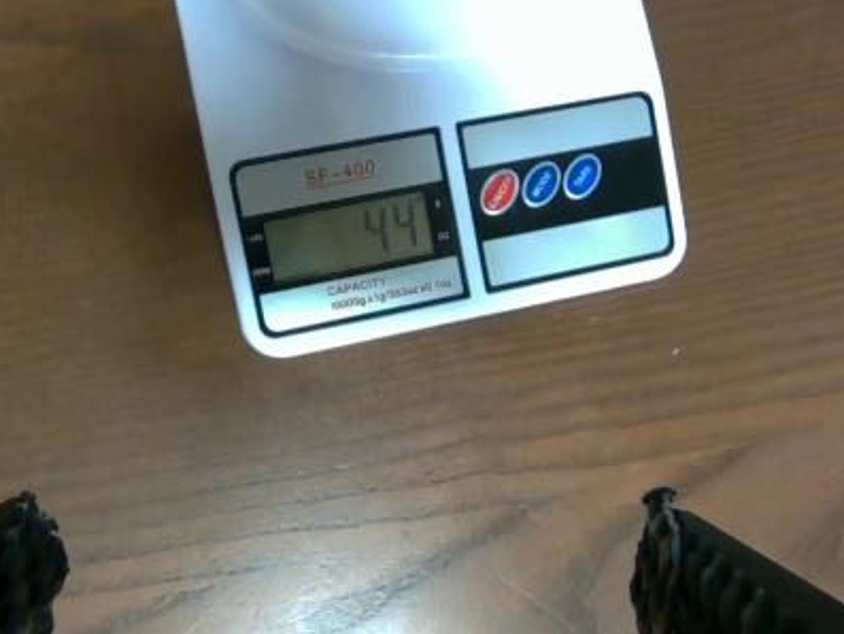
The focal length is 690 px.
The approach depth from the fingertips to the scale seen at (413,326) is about 4.9 in.
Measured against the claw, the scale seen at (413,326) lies right.
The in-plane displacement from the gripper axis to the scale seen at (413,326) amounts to 0.8 in to the right and 1.2 in down.
